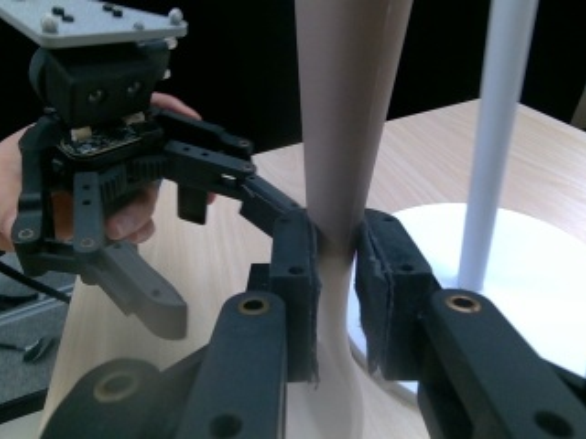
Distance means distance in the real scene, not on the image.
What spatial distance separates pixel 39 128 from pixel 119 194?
4.7cm

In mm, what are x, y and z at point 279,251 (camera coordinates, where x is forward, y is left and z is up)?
(84, 3, -7)

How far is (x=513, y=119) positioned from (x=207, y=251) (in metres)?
0.29

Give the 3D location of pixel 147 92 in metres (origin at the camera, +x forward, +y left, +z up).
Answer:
(0.209, 0.076, 0.067)

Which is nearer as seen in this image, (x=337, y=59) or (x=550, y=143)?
(x=337, y=59)

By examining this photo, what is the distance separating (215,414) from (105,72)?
0.18 meters

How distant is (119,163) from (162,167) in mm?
20

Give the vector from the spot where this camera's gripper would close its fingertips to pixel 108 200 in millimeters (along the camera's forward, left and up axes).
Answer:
(82, 100, 16)

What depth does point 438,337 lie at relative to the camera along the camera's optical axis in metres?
0.07

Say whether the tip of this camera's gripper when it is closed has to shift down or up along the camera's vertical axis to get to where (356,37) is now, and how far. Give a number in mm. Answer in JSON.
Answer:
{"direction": "up", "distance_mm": 35}

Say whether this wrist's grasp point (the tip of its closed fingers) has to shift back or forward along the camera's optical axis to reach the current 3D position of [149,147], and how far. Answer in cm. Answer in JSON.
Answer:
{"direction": "forward", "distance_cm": 9.6}

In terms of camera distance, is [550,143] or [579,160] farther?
[550,143]

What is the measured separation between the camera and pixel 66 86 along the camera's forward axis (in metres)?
0.18

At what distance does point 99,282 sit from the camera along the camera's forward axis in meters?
0.15

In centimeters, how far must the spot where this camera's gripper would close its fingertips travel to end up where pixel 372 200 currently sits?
32.4

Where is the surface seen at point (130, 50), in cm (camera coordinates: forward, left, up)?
(19.7, 8.0, 8.4)

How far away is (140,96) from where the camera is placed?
0.21m

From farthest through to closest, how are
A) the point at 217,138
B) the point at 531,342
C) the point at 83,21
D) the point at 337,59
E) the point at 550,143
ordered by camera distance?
the point at 550,143 > the point at 531,342 > the point at 217,138 > the point at 83,21 > the point at 337,59

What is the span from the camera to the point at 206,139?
224 mm

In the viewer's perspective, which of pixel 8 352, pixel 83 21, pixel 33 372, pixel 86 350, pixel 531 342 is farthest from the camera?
pixel 8 352

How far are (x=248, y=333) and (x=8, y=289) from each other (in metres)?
1.86

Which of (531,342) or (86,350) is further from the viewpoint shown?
(86,350)

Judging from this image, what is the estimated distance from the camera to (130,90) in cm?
20.1

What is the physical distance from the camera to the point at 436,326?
0.07m

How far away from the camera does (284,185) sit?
48.1 centimetres

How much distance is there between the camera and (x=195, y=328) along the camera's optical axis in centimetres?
31.8

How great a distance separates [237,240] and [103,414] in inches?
13.86
